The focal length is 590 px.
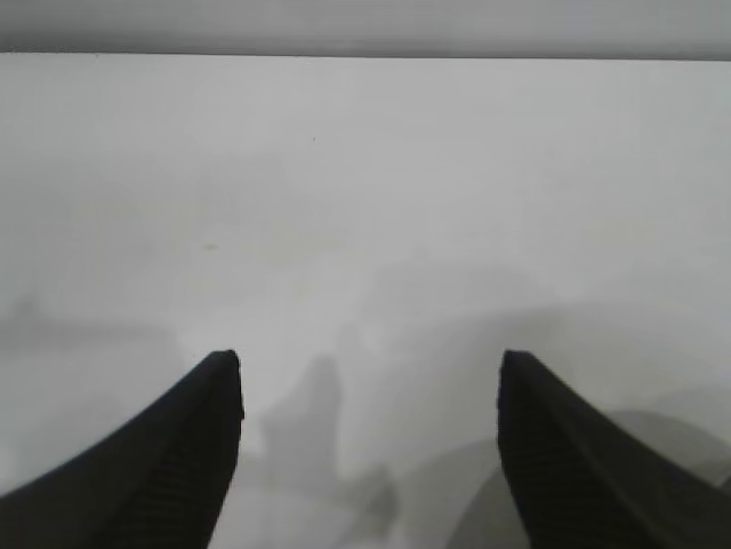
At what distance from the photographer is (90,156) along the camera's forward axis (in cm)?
24.8

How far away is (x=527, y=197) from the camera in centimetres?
31.8

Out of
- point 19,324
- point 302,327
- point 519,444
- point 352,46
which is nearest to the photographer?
point 519,444

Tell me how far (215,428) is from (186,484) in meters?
0.01

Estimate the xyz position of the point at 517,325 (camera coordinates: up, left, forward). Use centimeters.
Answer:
(-3.2, -7.1, 29.0)

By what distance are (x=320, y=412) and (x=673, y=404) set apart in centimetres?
18.6

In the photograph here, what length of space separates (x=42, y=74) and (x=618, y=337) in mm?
297

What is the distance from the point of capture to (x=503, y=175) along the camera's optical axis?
31.7 centimetres

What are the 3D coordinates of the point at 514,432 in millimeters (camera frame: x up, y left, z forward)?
(-33, -27, 113)

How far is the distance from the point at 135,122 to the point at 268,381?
126 millimetres

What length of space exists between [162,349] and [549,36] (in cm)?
28.1

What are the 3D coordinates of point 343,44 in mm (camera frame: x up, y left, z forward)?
(114, 16, 314)

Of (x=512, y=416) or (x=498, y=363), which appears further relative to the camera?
(x=498, y=363)

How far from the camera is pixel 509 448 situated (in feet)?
0.38

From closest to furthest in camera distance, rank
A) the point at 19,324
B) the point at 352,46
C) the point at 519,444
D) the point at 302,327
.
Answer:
the point at 519,444, the point at 19,324, the point at 302,327, the point at 352,46

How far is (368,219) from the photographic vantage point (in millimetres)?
282

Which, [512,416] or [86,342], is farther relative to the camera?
[86,342]

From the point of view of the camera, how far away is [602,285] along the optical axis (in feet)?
1.03

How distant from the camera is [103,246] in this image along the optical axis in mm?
238

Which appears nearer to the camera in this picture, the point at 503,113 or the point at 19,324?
the point at 19,324

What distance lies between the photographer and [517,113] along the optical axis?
1.100 ft

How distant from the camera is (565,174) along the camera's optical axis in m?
0.33

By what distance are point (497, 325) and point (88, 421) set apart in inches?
7.10
